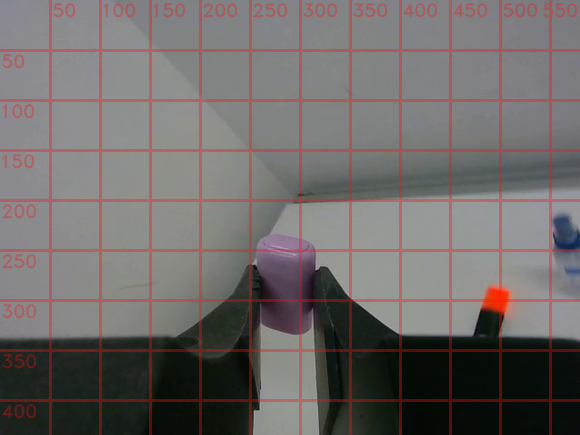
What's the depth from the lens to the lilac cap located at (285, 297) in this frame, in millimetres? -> 141 mm.
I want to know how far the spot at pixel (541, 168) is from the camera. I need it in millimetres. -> 558 mm.
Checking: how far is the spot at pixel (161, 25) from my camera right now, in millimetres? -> 733 mm.
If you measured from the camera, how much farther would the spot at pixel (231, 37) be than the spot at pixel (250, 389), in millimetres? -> 570 mm.
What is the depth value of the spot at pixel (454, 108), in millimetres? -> 558 mm.
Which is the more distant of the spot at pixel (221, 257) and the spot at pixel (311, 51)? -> The spot at pixel (221, 257).
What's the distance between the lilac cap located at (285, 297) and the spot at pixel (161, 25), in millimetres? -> 784 mm.
